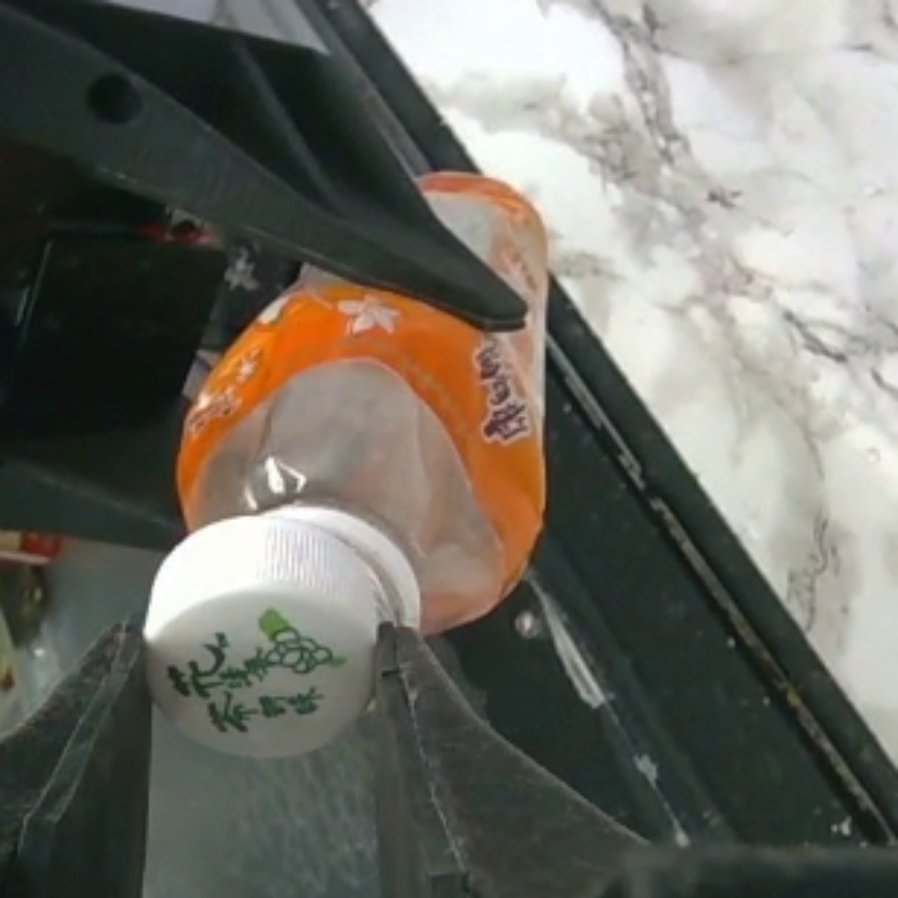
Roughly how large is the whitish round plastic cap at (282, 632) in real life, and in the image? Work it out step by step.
True size ≈ 3.1 cm
Endpoints: (282, 511), (282, 756)
Size in pixels = 756 − 511 = 245 px
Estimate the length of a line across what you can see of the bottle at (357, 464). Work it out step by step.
True size ≈ 6.3 cm
Endpoints: (184, 429), (544, 502)
Size in pixels = √((544 − 184)² + (502 − 429)²) = 367 px
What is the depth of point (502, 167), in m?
0.534
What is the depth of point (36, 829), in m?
0.080
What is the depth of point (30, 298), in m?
0.240
